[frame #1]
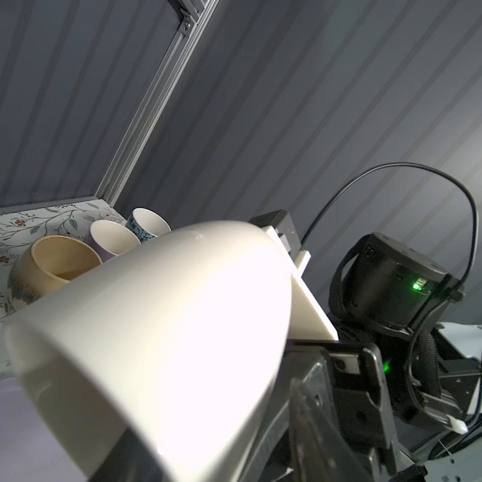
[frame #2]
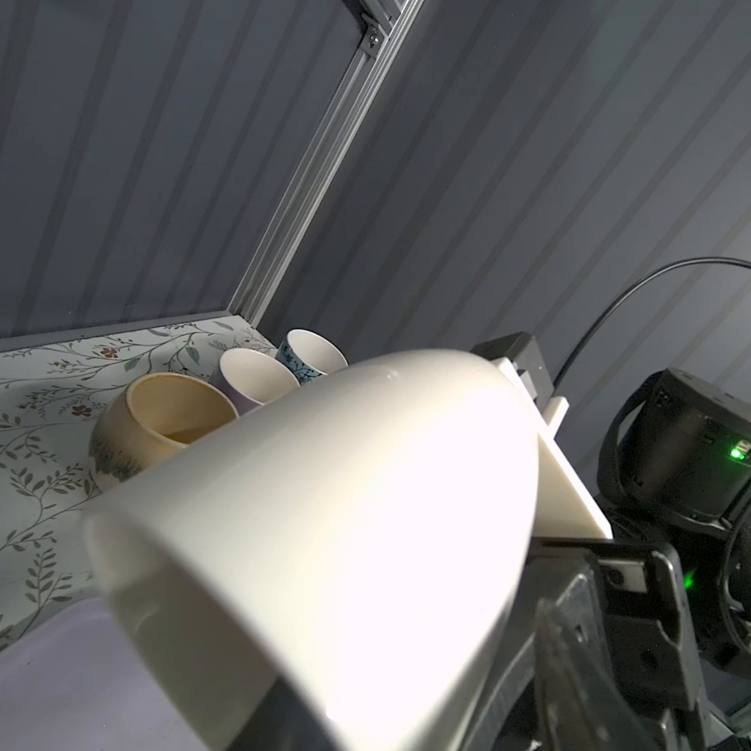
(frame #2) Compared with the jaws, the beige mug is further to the left in the image.
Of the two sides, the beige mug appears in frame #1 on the left.
